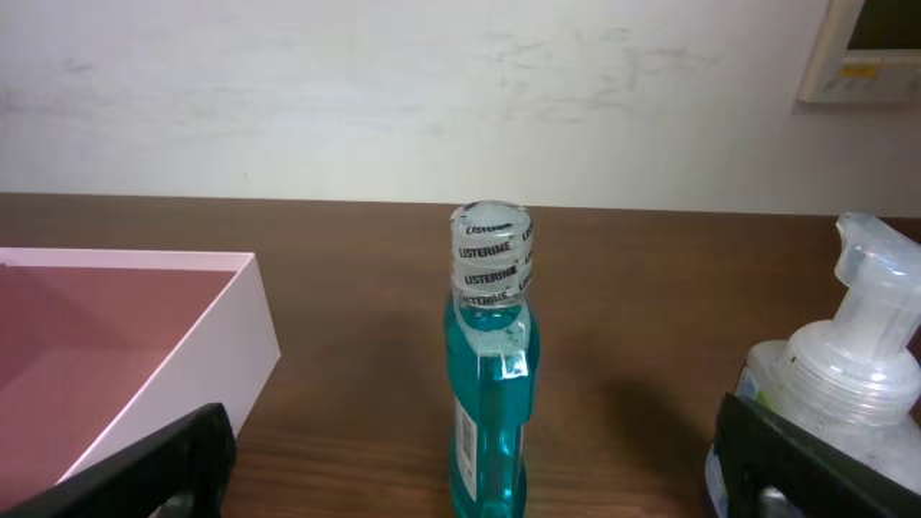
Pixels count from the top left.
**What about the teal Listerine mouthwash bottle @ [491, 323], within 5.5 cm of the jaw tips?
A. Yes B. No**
B

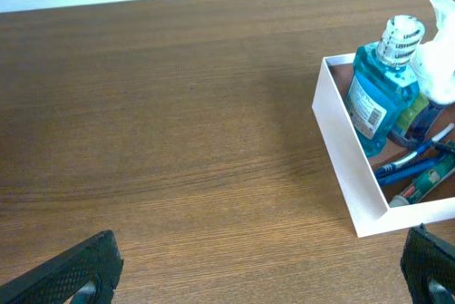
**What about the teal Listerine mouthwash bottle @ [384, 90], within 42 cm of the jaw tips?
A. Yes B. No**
A

